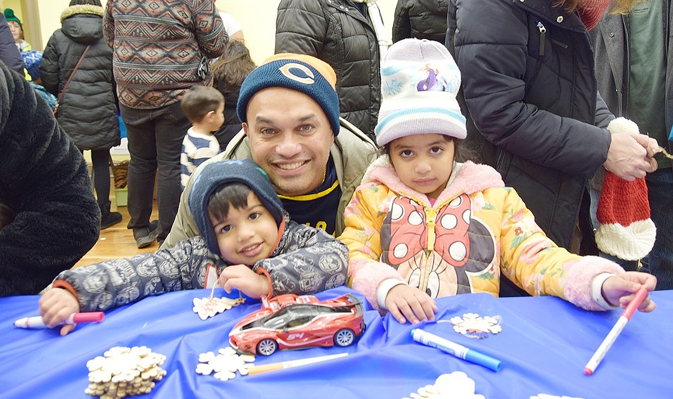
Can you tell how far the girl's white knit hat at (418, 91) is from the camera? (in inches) ~56.1 in
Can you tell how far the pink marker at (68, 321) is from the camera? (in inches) ~46.8 in
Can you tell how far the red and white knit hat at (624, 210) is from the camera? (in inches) ~62.6 in
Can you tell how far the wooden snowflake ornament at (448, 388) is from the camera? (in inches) ~39.1 in
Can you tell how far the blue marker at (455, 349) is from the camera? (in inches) ~42.5 in
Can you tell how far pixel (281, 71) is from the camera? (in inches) ~57.9 in
